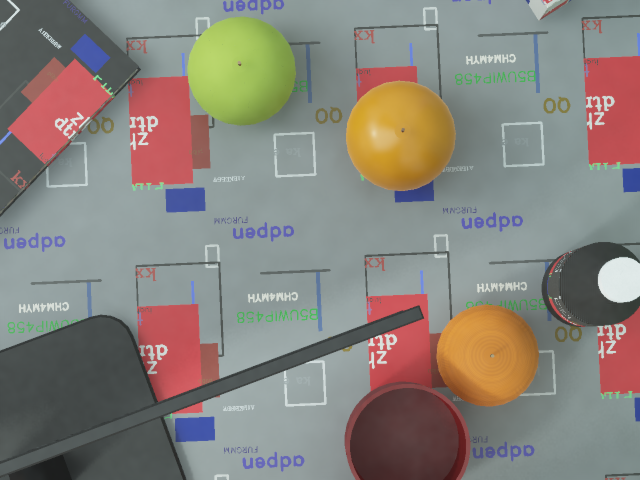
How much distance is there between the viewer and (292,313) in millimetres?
1591

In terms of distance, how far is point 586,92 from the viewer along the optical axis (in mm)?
1599

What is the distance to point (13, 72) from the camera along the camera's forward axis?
5.186 feet

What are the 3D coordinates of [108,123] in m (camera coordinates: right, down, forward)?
(-0.166, -0.092, 1.598)

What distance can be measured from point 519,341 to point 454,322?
0.171ft

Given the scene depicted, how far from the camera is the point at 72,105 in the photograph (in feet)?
5.182

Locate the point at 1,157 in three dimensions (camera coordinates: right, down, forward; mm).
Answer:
(-247, -64, 1577)

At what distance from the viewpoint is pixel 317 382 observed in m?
1.588

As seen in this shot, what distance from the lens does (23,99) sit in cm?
158.0

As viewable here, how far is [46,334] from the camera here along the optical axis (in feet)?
5.187

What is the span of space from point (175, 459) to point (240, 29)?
33.5 centimetres

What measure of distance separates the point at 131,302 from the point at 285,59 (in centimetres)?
22.8

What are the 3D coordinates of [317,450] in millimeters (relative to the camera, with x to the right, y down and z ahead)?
(-2, 164, 1585)

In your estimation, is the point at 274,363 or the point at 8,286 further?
the point at 8,286

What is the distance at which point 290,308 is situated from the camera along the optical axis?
1.591m

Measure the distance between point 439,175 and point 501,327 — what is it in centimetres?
14.3

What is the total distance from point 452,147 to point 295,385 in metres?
0.223

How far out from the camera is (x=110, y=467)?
1575 millimetres

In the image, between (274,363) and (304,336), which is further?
(304,336)

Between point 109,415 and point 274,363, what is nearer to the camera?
point 274,363

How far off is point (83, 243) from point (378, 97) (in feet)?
0.858
